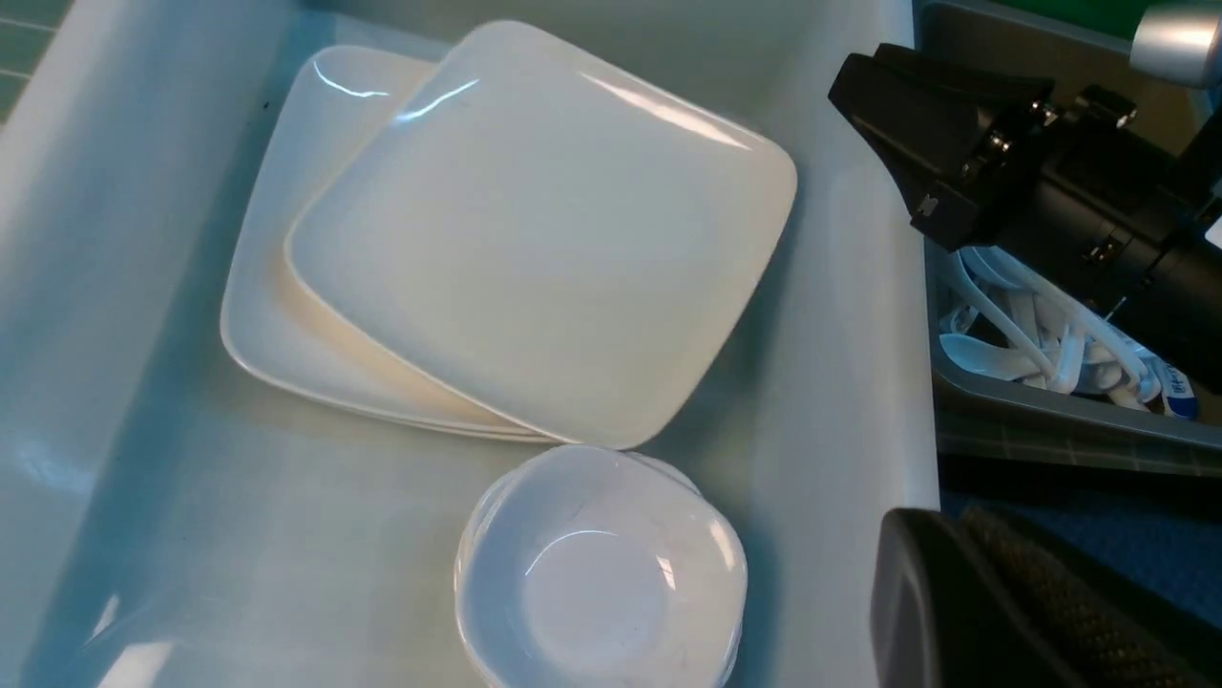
Input: width check, the dish near 537,240 vs 130 mm: is it wider
Yes or no?
Output: yes
Input: Based on this photo, what's the distance between the dish near 537,240 and the white tub near 231,517, in millimetres? Number only.
Output: 223
Input: Would you say the dish near 537,240 or the white tub is farther from the camera?
Output: dish
